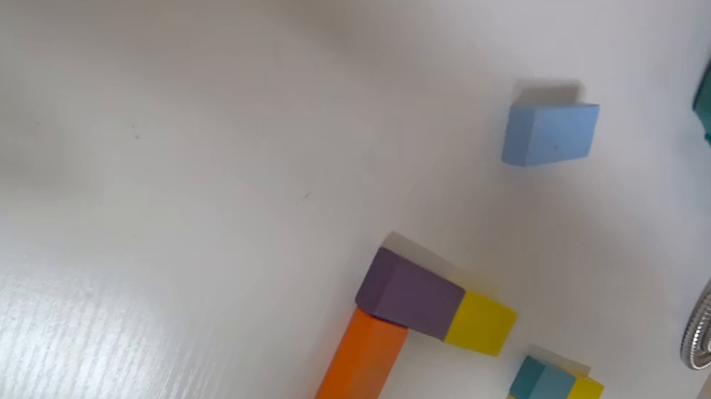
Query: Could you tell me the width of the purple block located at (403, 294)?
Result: Approximately 3 cm.
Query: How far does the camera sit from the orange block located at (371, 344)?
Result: I'd estimate 23 cm.
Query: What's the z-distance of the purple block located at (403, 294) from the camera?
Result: Close to 23 cm.
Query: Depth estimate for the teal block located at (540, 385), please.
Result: 34 cm, roughly.
